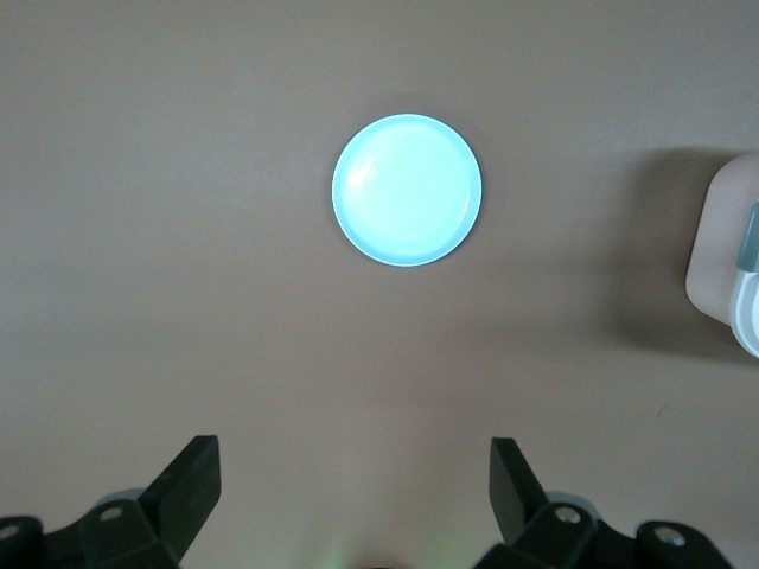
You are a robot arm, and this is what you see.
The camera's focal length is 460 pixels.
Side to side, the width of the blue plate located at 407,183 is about 7.3 in.
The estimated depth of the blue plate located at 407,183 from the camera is 22.8 in.
